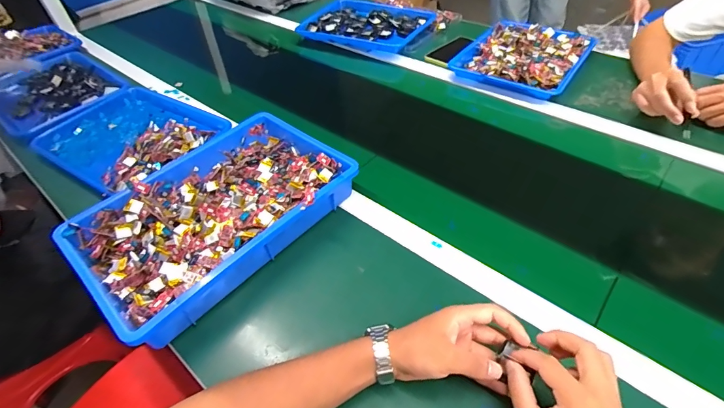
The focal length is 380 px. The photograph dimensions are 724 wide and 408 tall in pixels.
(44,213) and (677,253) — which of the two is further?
(677,253)

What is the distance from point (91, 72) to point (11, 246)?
1.488 ft

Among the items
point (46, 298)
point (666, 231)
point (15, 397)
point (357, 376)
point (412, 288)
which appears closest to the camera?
point (357, 376)

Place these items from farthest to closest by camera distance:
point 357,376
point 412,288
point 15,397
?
1. point 15,397
2. point 412,288
3. point 357,376

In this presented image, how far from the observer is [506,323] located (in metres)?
0.378

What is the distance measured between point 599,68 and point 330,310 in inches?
31.27

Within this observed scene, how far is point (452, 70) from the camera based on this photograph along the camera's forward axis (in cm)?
84.7

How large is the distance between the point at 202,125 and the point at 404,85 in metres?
0.490

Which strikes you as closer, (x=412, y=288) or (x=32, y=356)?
(x=412, y=288)

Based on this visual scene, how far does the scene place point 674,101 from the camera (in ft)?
2.078

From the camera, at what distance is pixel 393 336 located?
386 mm

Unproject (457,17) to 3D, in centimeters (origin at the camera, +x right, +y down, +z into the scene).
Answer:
(26.6, -51.8, 105.7)

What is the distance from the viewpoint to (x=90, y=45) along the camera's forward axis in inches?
45.73

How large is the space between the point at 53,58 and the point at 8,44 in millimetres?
177

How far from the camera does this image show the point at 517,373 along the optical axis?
35.9 cm

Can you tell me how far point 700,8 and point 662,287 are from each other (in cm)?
69.5

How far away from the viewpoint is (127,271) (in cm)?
49.6

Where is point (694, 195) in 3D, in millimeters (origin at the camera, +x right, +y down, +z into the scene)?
(810, -20, 926)

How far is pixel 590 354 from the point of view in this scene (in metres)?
0.331

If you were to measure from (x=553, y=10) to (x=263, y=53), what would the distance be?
1190 mm

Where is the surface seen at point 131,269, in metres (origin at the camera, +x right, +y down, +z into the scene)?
(-0.300, 0.085, 0.495)

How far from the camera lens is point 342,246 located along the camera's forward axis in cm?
54.3

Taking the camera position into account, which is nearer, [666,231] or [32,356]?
[32,356]
